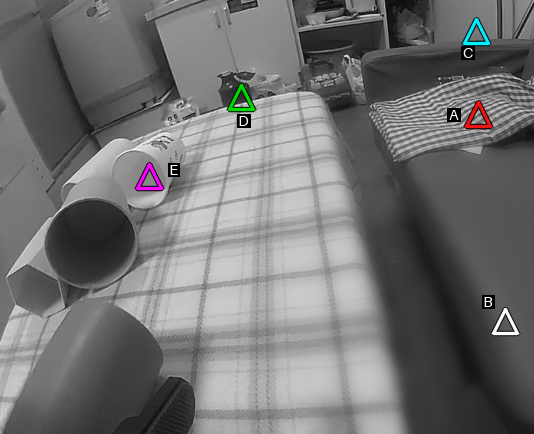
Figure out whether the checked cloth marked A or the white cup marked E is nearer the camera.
the white cup
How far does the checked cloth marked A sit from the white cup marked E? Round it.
73 cm
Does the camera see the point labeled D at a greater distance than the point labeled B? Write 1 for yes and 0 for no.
1
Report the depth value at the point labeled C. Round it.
124 cm
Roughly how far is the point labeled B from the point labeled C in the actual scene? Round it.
148 cm
